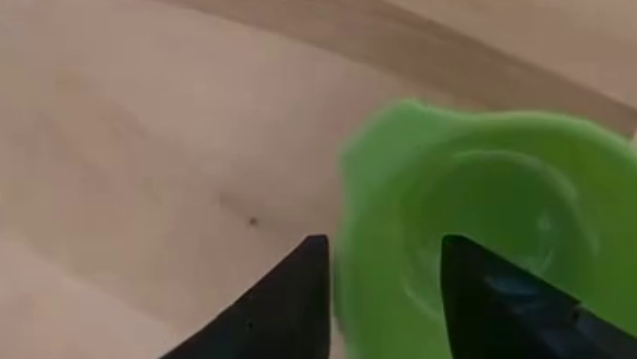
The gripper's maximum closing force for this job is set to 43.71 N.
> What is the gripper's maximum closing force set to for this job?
43.71 N
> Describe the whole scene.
A bright green, rounded container with a lip on its rim sits on a light, wood-like surface, partly cut off at the right of the view. Two black gripper fingers reach in from the bottom, one on either side of the container's wall. The picture is a little blurry, and there is a small dark spot on the surface to the left.
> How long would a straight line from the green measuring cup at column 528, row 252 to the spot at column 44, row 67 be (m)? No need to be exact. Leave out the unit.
0.13
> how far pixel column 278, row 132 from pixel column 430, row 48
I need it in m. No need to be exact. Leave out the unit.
0.04
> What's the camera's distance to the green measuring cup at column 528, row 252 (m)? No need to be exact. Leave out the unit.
0.13
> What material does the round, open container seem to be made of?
Plastic
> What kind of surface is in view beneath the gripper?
It is a light brown surface that looks like wood, with a darker band running across it.
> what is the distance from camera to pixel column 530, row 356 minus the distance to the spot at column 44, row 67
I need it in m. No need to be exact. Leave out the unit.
-0.08
